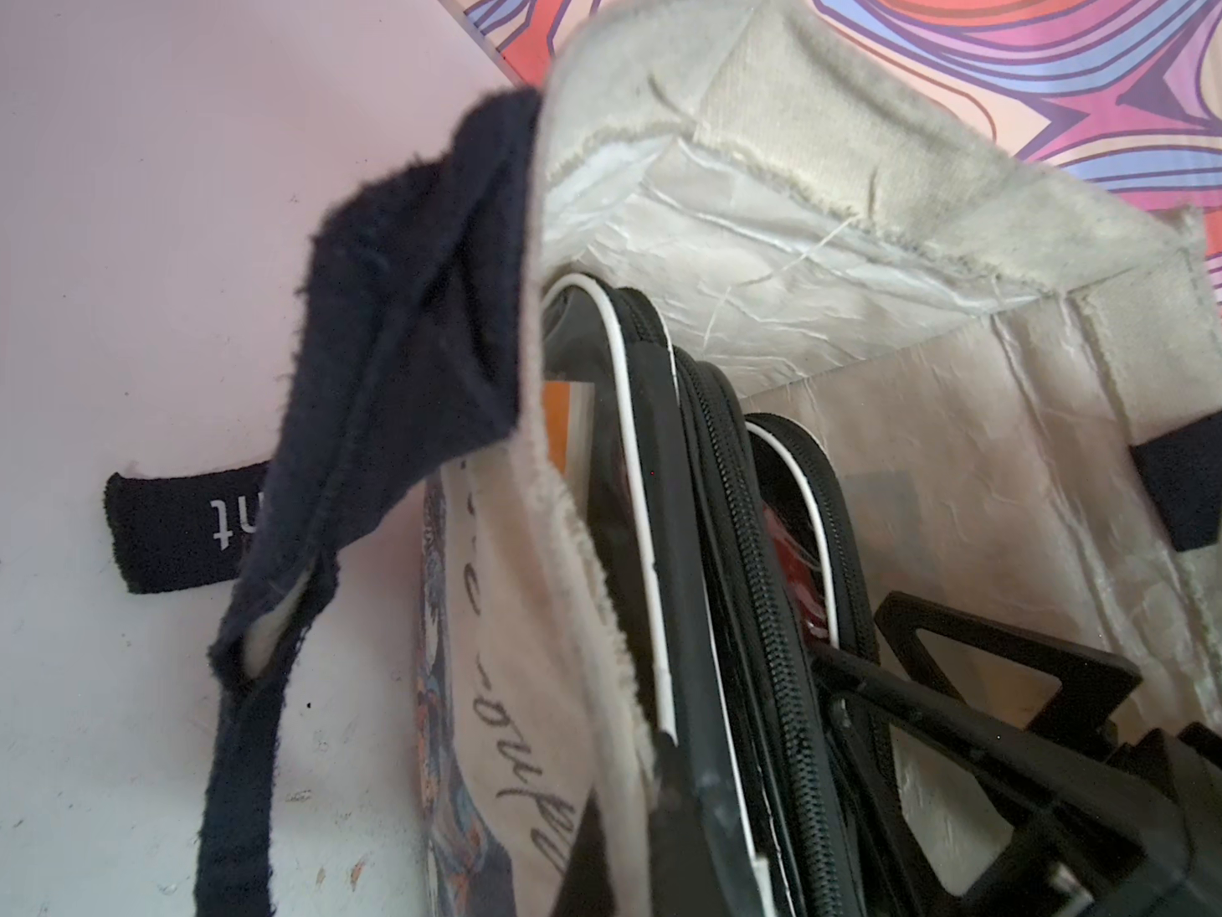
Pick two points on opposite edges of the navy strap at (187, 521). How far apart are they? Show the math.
Real span ≈ 3.6 cm
Endpoints: (184, 477), (193, 587)
Span in pixels = √((193 − 184)² + (587 − 477)²) = 110 px
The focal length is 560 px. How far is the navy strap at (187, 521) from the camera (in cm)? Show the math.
Distance from the camera = focal length × real span / span in pixels = 560 × 3.6 / 110 = 18.3 cm
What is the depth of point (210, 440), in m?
0.209
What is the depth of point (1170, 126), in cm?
36.4
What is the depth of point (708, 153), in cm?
11.3
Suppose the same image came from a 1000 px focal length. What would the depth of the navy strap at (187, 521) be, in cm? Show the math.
Distance from the camera = focal length × real span / span in pixels = 1000 × 3.6 / 110 = 32.7 cm
